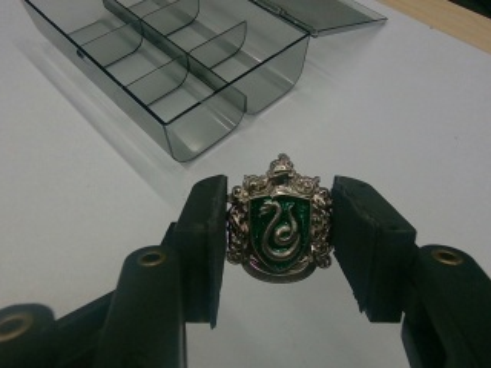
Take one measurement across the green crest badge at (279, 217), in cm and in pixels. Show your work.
Actual span ~ 2.7 cm
Opposite edges: (229, 217), (329, 217)
Span in the image = 329 - 229 = 100 px
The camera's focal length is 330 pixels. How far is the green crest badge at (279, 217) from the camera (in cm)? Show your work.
Distance = focal length * actual span / span in the image = 330 * 2.7 / 100 = 8.9 cm
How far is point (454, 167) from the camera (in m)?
0.220
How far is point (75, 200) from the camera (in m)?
0.201
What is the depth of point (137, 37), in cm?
26.6
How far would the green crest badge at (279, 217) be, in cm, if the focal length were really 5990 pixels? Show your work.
Distance = focal length * actual span / span in the image = 5990 * 2.7 / 100 = 161.7 cm
